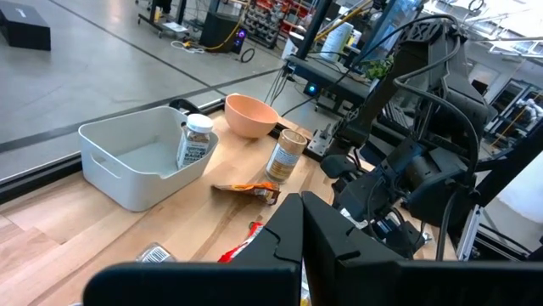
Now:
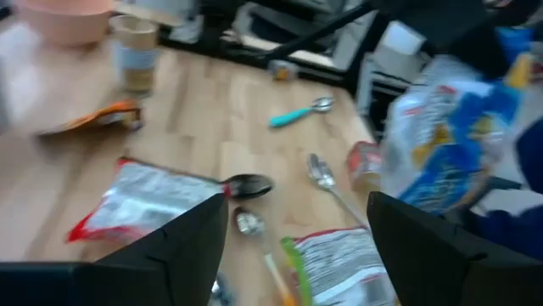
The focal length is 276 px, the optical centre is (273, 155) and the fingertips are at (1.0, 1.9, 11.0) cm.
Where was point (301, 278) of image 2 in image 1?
out of view
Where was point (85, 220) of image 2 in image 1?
[228, 253]
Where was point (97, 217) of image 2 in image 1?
[238, 254]
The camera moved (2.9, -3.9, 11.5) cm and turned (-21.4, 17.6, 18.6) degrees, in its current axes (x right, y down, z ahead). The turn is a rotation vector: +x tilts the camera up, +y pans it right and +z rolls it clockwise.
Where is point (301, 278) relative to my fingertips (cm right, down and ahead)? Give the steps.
In image 1: out of view, so can't triangulate
Estimated depth ≈ 28.8 cm
Right of the camera = (x - centre x) · depth / focal length = (301 - 273) · 28.8 / 276 = 2.9 cm
Down from the camera = (y - centre y) · depth / focal length = (278 - 155) · 28.8 / 276 = 12.8 cm
Offset = (right, down, depth) - fingertips = (2.9, 12.8, 28.8) - (1.0, 1.9, 11.0) = (1.9, 10.9, 17.8) cm
If I closed now, would that point be between the fingertips? no
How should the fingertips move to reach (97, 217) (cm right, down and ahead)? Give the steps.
In image 1: (238, 254)
Lens distortion: small
With the camera's turn undone = (238, 254) rotated by (21.4, -17.6, -18.6) degrees = (170, 171)
Parallax in x = 170 - 97 = 73 px
Pixels from centre = 170 - 273 = -103 px
Depth = (focal length · move right - pixels from centre · move ahead) / parallax = (276 · 2.9 - (-103) · 11.5) / 73 = (800.4 - (-1184.5)) / 73 = 1984.9 / 73 = 27.2 cm
Right of the camera ≈ -17.6 cm
Down from the camera ≈ 6.1 cm
Offset = (right, down, depth) - fingertips = (-17.6, 6.1, 27.2) - (1.0, 1.9, 11.0) = (-18.6, 4.2, 16.2) cm
If I closed now, would that point be between the fingertips? no
